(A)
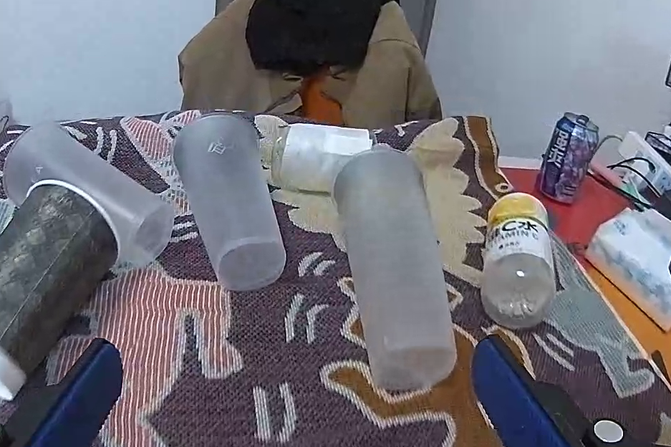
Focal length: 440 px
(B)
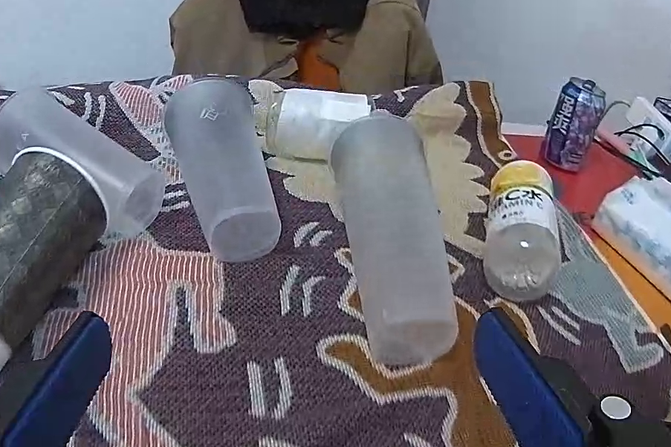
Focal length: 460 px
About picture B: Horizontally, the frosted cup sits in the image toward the left.
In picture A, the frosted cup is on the left.
